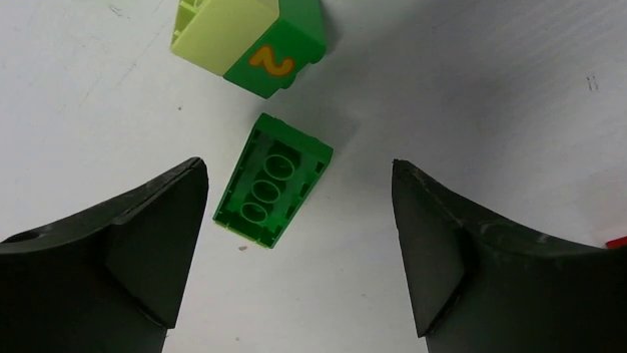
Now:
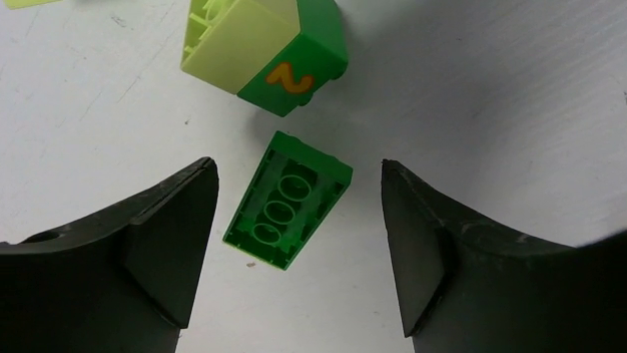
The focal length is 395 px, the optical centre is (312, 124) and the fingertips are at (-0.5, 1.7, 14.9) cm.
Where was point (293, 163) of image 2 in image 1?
[278, 143]
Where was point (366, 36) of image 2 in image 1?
[345, 24]
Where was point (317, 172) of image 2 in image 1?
[300, 153]
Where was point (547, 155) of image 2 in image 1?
[523, 142]
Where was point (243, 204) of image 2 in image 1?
[232, 183]
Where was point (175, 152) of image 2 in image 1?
[170, 137]
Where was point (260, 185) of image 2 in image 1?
[248, 164]
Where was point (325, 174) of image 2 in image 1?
[307, 155]
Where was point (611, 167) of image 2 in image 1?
[578, 151]
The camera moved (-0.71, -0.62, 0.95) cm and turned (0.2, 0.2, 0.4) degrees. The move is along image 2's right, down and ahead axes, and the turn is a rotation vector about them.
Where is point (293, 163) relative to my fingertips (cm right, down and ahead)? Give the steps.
Same point in image 1: (278, 143)
Lens distortion: small
With the camera's turn undone = (278, 143) rotated by (-0.2, -0.2, -0.4) degrees = (277, 145)
Disparity in y = 145 - 163 = -18 px
Pixels from centre = 145 - 124 = 21 px
Depth = (focal length * move down - pixels from centre * move ahead) / disparity = (395 * (-0.62) - 21 * 0.95) / (-18) = (-244.9 - 19.95) / (-18) = -264.85 / (-18) = 14.7 cm
Right of the camera = (x - centre x) * depth / focal length = (293 - 312) * 14.7 / 395 = -0.7 cm
Down from the camera = (y - centre y) * depth / focal length = (163 - 124) * 14.7 / 395 = 1.5 cm
Offset = (right, down, depth) - fingertips = (-0.7, 1.5, 14.7) - (-0.5, 1.7, 14.9) = (-0.2, -0.2, -0.2) cm
Between the fingers? yes
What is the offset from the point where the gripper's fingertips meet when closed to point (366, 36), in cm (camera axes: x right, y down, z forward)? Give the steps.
Same point in image 1: (345, 24)
Lens distortion: small
With the camera's turn undone = (345, 24) rotated by (-0.2, -0.2, -0.4) degrees = (343, 25)
Disparity in x = 343 - 366 = -23 px
Pixels from centre = 343 - 312 = 31 px
Depth = (focal length * move right - pixels from centre * move ahead) / disparity = (395 * (-0.71) - 31 * 0.95) / (-23) = (-280.45 - 29.45) / (-23) = -309.9 / (-23) = 13.5 cm
Right of the camera = (x - centre x) * depth / focal length = (366 - 312) * 13.5 / 395 = 1.8 cm
Down from the camera = (y - centre y) * depth / focal length = (36 - 124) * 13.5 / 395 = -3.0 cm
Offset = (right, down, depth) - fingertips = (1.8, -3.0, 13.5) - (-0.5, 1.7, 14.9) = (2.3, -4.7, -1.4) cm
Between the fingers? no
